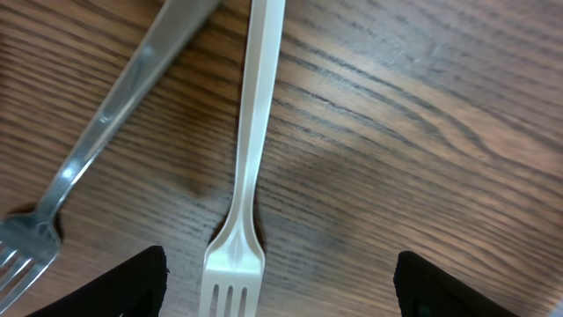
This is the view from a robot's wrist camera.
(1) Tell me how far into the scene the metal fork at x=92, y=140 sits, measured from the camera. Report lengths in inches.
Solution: 4.2 inches
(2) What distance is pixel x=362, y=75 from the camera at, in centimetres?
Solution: 10.3 centimetres
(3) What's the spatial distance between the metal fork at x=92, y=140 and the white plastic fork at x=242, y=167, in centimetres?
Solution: 5.7 centimetres
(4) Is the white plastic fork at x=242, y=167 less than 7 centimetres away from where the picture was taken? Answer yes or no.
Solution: No
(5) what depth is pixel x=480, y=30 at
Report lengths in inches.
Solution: 3.9 inches
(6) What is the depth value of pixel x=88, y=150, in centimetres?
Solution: 10.8 centimetres
